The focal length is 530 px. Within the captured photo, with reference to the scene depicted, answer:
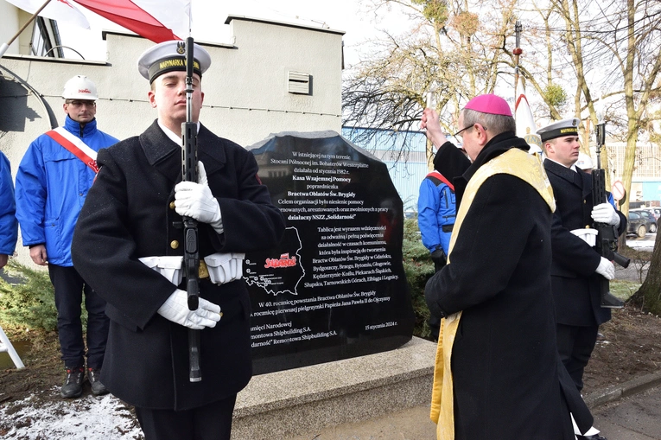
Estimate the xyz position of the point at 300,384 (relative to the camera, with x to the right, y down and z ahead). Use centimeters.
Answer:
(-20, 110, 352)

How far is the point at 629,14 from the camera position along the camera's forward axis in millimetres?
8375

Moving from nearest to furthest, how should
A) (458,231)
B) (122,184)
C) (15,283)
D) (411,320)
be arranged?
(122,184)
(458,231)
(411,320)
(15,283)

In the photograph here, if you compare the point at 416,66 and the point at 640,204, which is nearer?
the point at 416,66

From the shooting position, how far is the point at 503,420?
84.6 inches

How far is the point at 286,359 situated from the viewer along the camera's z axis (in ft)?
12.5

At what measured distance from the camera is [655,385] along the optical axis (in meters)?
4.99

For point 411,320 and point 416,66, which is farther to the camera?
point 416,66

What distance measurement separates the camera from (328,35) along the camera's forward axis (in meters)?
9.90

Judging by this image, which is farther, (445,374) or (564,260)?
(564,260)

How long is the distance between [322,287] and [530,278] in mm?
2042

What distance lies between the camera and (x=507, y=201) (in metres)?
2.12

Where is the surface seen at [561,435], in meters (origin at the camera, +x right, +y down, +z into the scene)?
(0.97, 0.91, 2.23)

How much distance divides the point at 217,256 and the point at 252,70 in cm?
797

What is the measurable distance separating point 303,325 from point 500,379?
77.4 inches

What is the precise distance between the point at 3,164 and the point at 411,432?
11.5ft

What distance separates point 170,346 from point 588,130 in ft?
56.8

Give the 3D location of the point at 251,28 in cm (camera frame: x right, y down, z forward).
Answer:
(-141, -338, 932)

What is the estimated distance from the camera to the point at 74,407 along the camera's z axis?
358 centimetres

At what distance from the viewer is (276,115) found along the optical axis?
9.52 meters

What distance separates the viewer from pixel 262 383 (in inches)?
137

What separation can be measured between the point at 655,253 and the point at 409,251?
4.24 metres

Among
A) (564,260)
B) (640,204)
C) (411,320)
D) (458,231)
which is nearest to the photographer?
(458,231)
